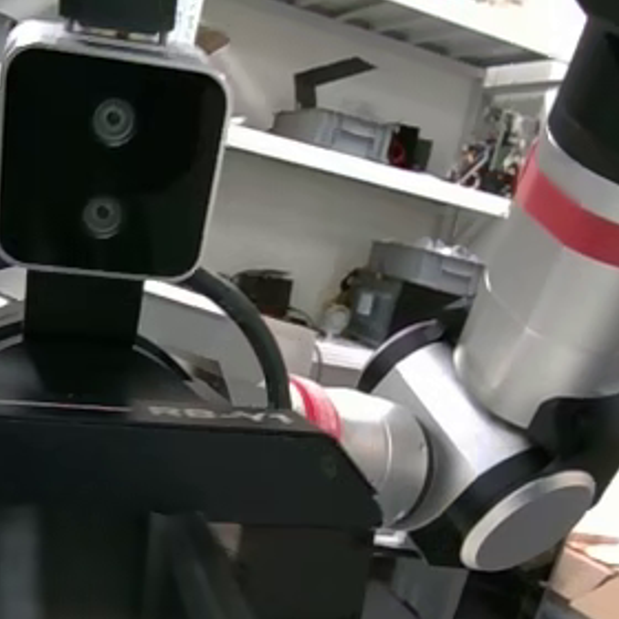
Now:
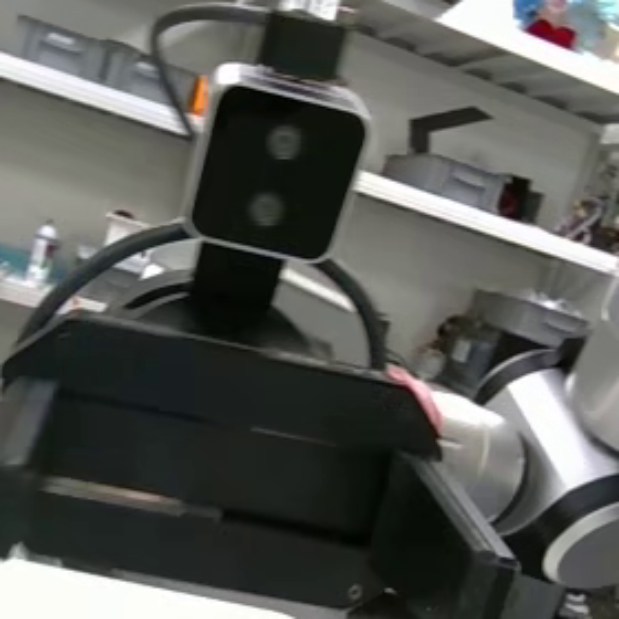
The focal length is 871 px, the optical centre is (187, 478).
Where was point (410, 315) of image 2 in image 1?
[312, 271]
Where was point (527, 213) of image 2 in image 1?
[417, 161]
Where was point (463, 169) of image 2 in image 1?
[351, 121]
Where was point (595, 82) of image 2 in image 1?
[473, 26]
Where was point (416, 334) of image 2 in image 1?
[321, 291]
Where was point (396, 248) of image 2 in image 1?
[293, 206]
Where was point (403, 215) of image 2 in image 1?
[297, 172]
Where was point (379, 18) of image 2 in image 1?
out of view
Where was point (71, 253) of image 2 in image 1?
out of view
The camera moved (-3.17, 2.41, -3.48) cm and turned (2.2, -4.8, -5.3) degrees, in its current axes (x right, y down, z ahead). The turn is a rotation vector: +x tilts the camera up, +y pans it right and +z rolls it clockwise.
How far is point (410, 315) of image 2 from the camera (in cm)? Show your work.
In image 1: (312, 271)
Lens distortion: small
Without the rotation = (312, 271) rotated by (-2.2, 4.8, 5.3) degrees = (403, 319)
Shift in x = 403 − 410 = -7 px, too small to triangulate
Depth ≈ 319.2 cm
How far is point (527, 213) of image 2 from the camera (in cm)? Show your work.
In image 1: (417, 161)
Lens distortion: small
Without the rotation = (417, 161) rotated by (-2.2, 4.8, 5.3) degrees = (521, 216)
Shift in x = 521 − 527 = -6 px, too small to triangulate
Depth ≈ 284.6 cm
